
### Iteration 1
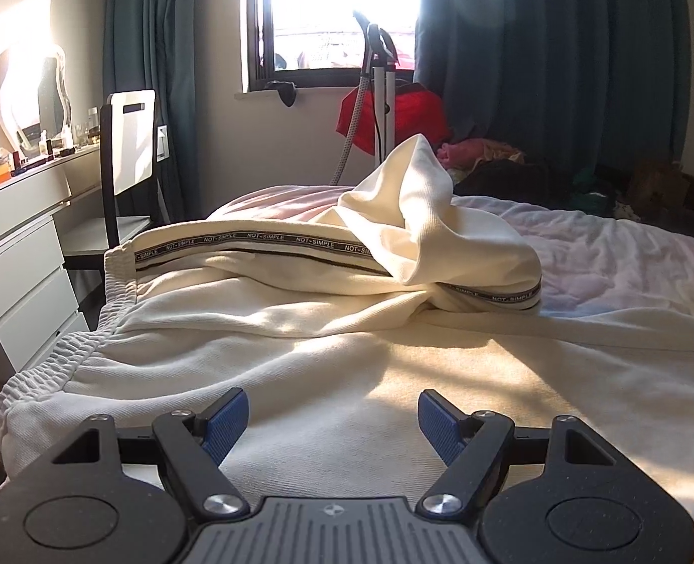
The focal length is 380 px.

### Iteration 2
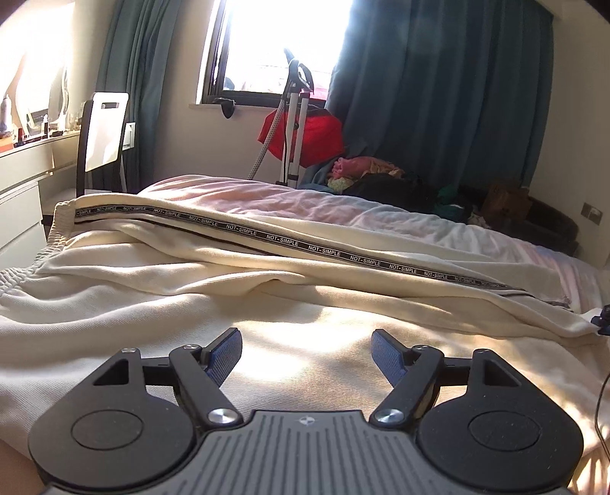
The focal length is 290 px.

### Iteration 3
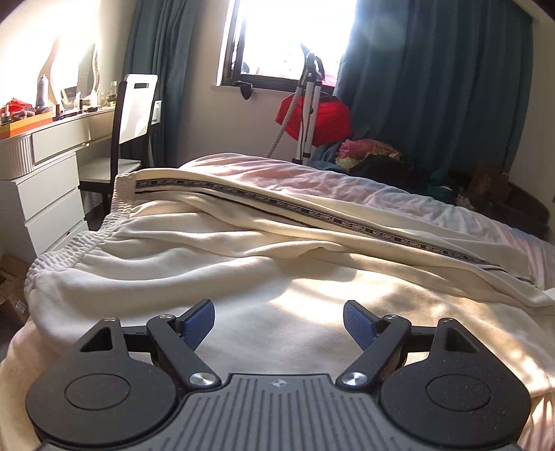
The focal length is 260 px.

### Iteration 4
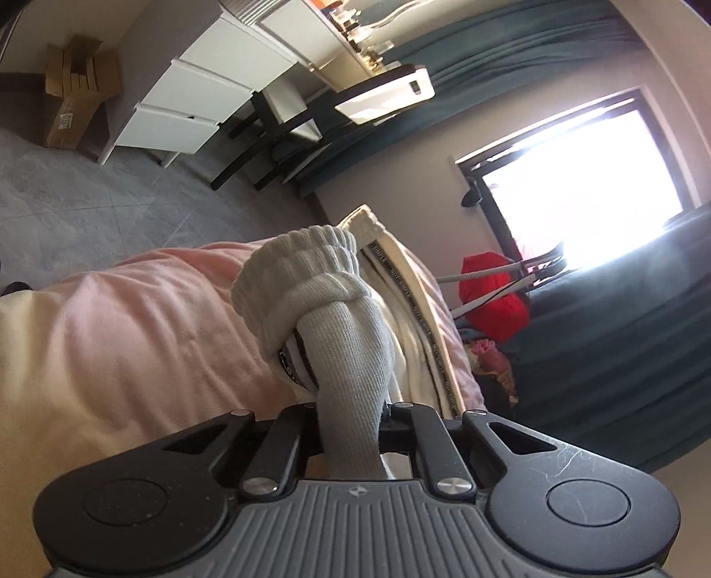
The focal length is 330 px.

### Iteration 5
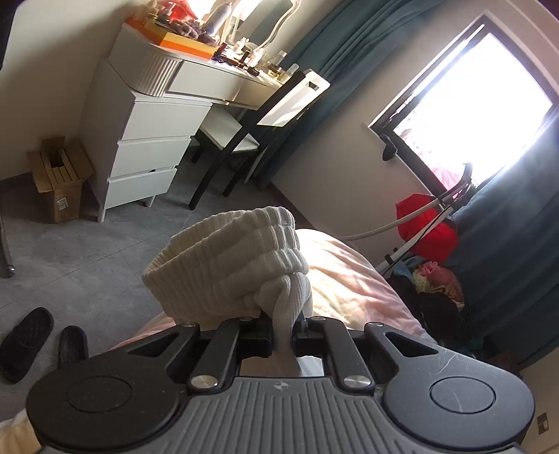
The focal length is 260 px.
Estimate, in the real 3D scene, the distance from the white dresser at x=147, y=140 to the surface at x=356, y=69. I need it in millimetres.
1370 mm
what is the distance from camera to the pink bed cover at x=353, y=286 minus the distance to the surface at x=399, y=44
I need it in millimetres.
-620 mm
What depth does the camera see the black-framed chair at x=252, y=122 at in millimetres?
1067 mm
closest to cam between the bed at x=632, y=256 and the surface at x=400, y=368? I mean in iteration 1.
the surface at x=400, y=368
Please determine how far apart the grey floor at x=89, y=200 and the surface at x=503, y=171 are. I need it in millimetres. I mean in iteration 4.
1956 mm
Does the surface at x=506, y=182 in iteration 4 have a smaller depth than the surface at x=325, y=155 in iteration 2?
nope
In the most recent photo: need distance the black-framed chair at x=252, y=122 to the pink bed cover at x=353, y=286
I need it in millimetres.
854 mm
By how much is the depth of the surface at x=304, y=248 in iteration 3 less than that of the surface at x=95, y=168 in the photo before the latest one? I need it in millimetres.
380 mm
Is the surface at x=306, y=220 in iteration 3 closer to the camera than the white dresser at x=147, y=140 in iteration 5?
yep
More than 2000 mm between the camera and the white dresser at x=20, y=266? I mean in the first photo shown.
nope
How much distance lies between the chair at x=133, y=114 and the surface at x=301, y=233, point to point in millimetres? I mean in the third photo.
1192 mm
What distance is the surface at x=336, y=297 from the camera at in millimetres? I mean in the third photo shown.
287 mm
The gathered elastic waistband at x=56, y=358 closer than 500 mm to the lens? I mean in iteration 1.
yep
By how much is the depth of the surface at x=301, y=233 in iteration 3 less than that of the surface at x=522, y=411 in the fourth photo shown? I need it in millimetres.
1300 mm
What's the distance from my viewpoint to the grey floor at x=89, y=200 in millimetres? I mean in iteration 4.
685 mm
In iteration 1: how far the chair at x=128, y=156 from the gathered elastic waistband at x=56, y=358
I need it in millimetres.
1117 mm
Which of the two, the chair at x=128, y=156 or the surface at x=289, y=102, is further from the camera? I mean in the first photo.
the surface at x=289, y=102
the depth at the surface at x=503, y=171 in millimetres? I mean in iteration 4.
1664 mm
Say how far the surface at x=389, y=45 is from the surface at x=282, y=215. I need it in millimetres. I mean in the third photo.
1547 mm
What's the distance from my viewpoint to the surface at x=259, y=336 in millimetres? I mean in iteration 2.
236 mm
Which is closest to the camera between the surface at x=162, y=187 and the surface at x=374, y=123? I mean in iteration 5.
the surface at x=162, y=187
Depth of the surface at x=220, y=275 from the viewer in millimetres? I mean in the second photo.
304 mm
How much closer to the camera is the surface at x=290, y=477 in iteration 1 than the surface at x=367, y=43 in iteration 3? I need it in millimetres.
994 mm
